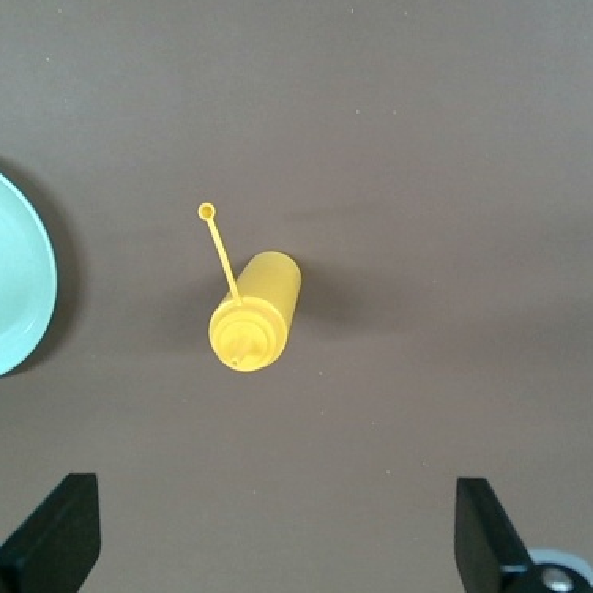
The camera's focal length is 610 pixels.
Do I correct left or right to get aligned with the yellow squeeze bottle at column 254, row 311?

left

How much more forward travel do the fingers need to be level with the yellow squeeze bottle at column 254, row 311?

approximately 20.0 centimeters

